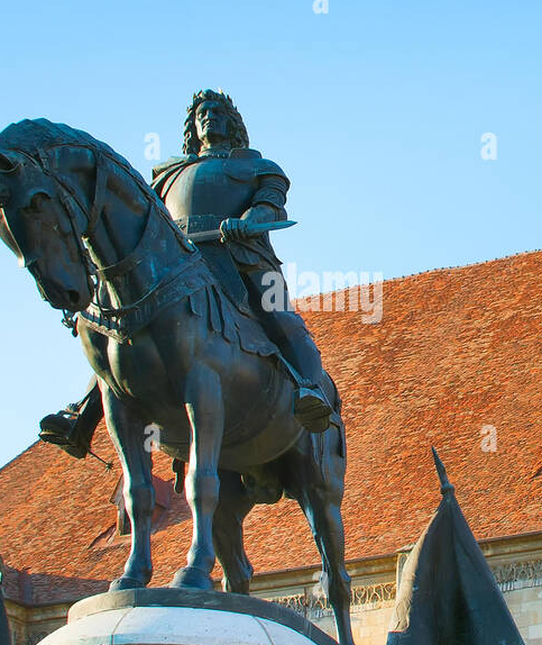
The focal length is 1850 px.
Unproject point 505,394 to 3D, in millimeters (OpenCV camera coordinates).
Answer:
(3327, 1027, 26204)

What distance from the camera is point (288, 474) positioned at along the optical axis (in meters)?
11.0

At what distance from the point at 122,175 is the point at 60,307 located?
0.76m

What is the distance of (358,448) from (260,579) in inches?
114

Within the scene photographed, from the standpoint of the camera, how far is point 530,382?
85.9 ft

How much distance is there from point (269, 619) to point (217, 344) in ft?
4.87

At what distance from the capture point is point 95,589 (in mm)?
25594

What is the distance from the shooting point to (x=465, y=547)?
1036 cm

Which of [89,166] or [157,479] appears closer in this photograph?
[89,166]

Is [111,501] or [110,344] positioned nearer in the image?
[110,344]

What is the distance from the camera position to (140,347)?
32.0ft

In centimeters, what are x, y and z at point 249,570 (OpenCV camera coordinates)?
(-13, 147, 1098)

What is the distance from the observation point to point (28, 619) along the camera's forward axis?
2621 cm

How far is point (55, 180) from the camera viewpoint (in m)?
9.26

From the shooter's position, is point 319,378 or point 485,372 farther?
point 485,372

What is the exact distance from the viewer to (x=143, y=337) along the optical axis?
9733 mm

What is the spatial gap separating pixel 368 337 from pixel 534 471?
591 cm

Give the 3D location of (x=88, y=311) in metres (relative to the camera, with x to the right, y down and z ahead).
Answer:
(-0.97, -0.06, 9.86)

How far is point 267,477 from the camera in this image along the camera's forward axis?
11.0 m

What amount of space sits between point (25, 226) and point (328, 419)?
2.20 metres

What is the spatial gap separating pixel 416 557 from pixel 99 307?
89.6 inches
